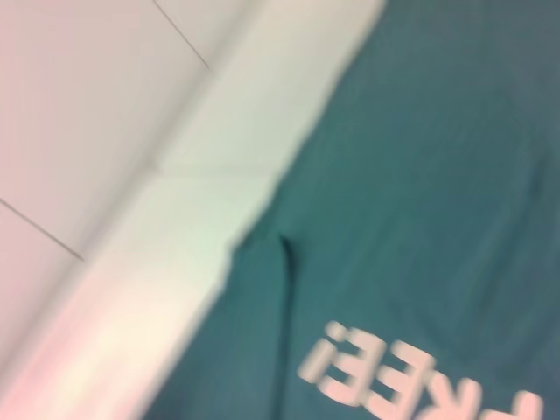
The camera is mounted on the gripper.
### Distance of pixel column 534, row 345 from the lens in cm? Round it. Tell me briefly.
Roughly 32 centimetres.

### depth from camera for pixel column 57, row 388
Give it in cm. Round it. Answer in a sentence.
Pixel column 57, row 388 sits about 64 centimetres away.

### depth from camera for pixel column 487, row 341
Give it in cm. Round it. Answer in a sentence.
I'd estimate 34 centimetres.

